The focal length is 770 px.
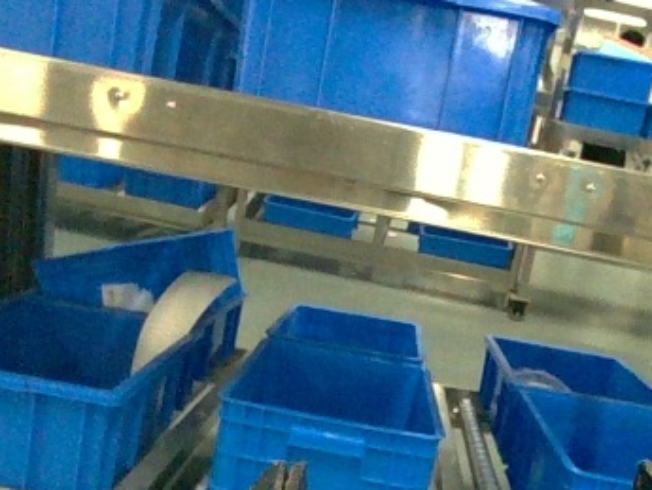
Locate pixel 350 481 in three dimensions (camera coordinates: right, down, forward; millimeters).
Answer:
(35, 339, 1073)

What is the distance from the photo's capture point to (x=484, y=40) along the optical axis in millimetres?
847

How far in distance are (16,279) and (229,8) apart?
880mm

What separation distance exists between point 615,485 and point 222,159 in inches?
26.22

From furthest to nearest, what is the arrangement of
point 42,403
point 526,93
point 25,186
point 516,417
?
point 25,186, point 516,417, point 42,403, point 526,93

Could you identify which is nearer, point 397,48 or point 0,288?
point 397,48

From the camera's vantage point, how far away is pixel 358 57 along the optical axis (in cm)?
86.3

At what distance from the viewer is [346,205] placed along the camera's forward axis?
0.861 m

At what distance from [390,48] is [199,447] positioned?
2.629 ft

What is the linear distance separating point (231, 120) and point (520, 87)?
1.060 ft

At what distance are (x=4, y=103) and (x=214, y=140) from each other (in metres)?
0.235

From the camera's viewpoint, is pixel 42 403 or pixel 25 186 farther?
pixel 25 186

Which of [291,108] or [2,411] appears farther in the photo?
[2,411]

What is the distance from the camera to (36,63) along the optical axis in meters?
0.882

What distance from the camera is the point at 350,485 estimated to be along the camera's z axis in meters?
1.074

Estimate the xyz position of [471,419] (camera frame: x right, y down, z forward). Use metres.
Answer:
(0.346, 0.415, 1.770)

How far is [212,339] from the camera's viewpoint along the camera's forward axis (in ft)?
5.529

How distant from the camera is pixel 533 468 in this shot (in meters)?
1.207

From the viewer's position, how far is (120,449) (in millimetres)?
1087

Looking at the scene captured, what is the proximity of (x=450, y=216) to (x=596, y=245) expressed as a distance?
168mm

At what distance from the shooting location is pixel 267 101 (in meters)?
0.861

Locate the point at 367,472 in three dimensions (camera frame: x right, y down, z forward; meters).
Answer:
(0.059, 0.323, 1.064)

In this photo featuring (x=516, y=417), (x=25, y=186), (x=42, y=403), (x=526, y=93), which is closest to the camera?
(x=526, y=93)
